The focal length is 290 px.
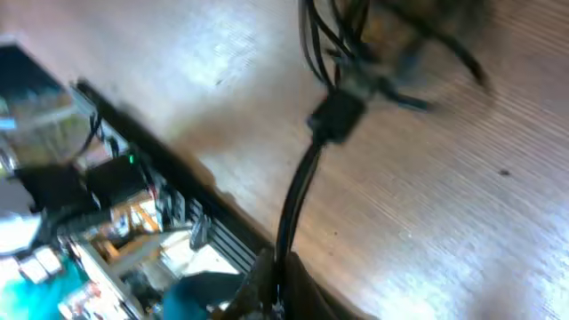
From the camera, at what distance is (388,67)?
0.169 meters

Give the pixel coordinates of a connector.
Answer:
(336, 116)

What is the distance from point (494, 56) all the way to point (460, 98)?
0.080 feet

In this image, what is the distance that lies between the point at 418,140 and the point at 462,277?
4.21 inches

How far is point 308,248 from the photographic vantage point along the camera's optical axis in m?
0.297

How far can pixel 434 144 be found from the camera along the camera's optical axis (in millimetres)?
173

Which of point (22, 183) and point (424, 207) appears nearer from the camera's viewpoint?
point (424, 207)

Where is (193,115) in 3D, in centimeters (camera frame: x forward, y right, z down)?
(32.0, -9.8, -4.9)

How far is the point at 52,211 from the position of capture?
0.291m

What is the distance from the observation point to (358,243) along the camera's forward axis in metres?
0.250

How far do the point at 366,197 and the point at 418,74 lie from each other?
9.9 centimetres

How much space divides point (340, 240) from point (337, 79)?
0.146 metres

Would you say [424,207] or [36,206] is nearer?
[424,207]

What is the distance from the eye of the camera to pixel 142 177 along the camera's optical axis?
0.389 metres

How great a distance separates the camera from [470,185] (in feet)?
0.558

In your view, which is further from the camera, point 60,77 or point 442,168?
point 60,77

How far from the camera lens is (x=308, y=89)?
211 millimetres

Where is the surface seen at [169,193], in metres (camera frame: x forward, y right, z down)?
(0.384, -0.150, 0.046)
